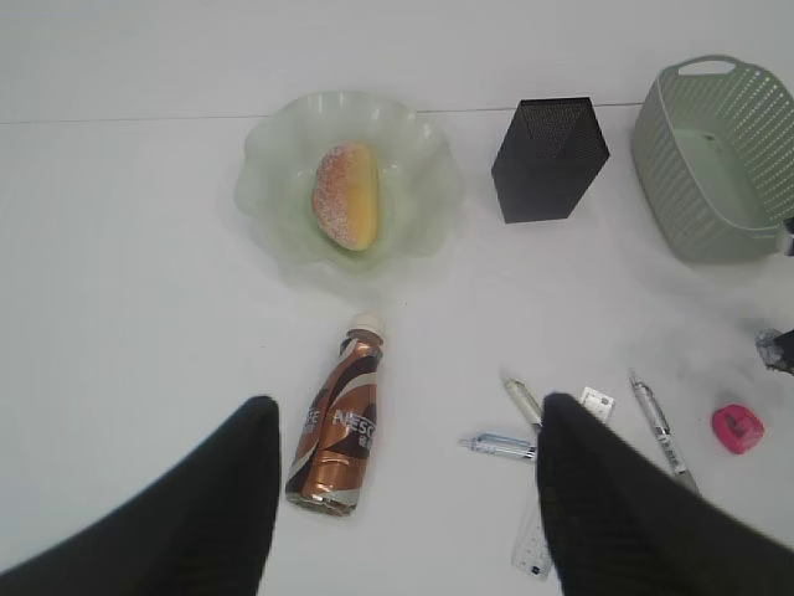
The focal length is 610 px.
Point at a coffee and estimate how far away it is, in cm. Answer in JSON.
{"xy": [341, 428], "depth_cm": 47.4}
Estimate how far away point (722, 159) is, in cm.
71.6
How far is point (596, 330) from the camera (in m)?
0.602
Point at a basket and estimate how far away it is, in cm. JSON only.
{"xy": [726, 168], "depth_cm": 71.1}
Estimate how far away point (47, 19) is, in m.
0.707
